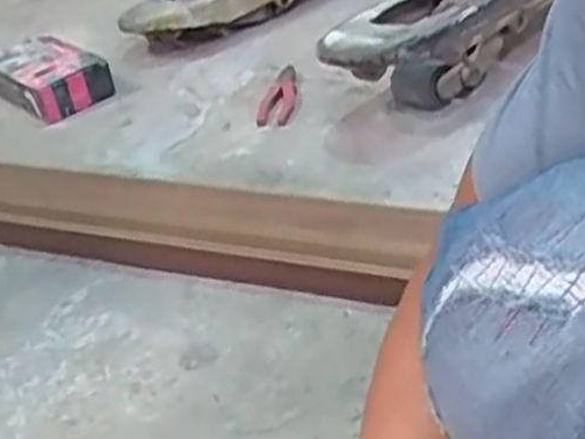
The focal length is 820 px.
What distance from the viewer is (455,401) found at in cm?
29.5

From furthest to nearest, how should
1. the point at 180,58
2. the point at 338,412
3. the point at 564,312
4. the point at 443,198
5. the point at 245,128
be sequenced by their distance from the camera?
the point at 180,58 → the point at 245,128 → the point at 443,198 → the point at 338,412 → the point at 564,312

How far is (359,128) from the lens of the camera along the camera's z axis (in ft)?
3.870

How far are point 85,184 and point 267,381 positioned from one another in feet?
1.284

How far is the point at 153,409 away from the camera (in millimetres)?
771

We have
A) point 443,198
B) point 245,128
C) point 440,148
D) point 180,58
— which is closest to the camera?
point 443,198

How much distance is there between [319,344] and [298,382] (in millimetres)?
53

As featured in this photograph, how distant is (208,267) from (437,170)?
0.322 metres

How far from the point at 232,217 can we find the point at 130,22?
615mm

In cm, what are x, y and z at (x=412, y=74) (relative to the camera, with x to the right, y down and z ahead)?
(16.6, -20.0, 113.1)

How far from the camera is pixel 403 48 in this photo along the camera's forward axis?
105.3 centimetres

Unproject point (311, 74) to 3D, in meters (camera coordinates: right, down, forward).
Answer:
(0.030, -0.227, 1.287)

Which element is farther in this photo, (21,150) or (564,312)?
(21,150)

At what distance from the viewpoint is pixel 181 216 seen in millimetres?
936

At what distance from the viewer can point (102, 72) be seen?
4.377 ft

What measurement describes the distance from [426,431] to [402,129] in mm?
816

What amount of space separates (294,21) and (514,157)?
114.4 cm

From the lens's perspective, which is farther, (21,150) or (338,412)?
(21,150)

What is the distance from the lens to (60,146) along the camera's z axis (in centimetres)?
123.7

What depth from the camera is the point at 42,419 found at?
770 mm

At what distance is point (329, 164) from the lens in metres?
1.102

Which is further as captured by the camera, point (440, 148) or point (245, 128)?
point (245, 128)

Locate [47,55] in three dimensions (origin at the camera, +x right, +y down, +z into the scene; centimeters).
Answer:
(-41.0, -27.4, 137.1)
